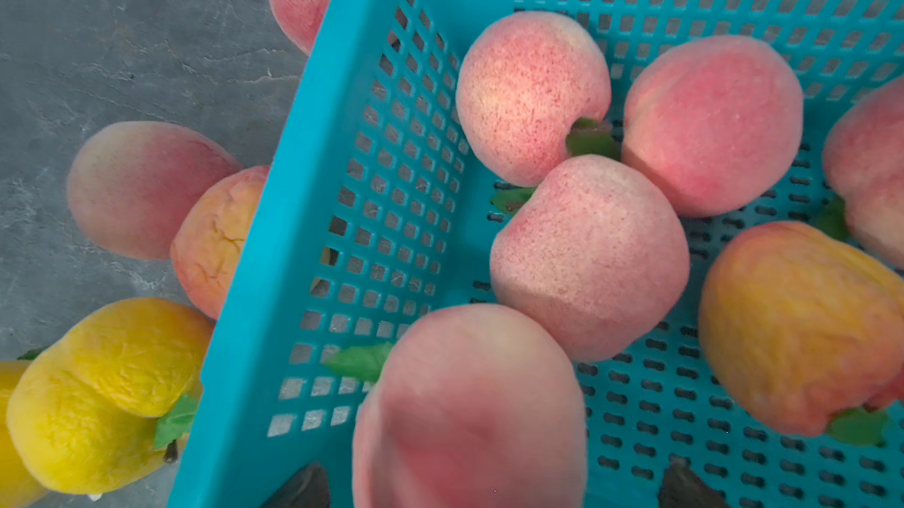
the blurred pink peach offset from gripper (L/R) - 0.6 cm to the left.
